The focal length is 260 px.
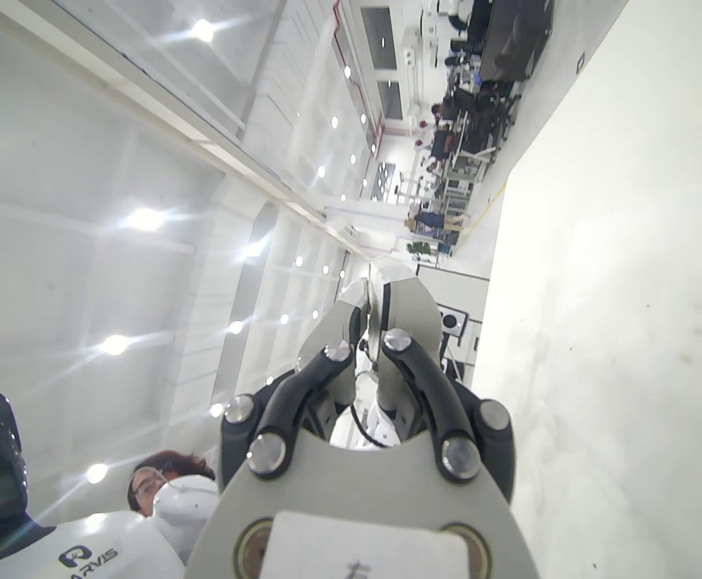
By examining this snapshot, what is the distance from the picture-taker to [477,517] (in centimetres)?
4.9

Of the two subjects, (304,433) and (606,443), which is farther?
(606,443)

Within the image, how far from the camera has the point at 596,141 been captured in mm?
260

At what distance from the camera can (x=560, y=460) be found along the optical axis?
22.2 centimetres

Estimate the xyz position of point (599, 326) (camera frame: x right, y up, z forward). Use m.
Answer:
(0.196, -0.040, 0.207)

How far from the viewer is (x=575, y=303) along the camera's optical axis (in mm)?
252

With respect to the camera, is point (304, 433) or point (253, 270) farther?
point (253, 270)

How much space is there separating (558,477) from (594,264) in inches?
7.58

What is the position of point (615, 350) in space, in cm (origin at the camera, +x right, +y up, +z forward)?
(18.6, -5.3, 18.2)

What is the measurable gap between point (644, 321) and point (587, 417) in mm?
91

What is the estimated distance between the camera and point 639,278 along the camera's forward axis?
17.2 cm

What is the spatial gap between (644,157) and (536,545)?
1.143 feet

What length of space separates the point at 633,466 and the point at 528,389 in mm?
181

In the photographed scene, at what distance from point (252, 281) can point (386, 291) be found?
14.893ft

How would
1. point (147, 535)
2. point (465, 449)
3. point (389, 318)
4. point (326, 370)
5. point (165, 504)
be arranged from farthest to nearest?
point (165, 504)
point (147, 535)
point (389, 318)
point (326, 370)
point (465, 449)

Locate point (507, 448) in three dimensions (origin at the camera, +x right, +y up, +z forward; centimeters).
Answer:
(3.6, -4.2, 6.3)

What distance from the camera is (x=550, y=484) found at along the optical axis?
0.748ft

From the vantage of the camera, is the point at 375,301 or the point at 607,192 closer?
the point at 375,301

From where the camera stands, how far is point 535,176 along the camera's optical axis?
439 millimetres

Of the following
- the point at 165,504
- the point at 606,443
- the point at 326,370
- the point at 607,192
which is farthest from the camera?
the point at 165,504

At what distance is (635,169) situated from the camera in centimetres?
19.2

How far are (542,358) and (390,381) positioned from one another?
29.2cm

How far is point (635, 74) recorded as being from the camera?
201 mm
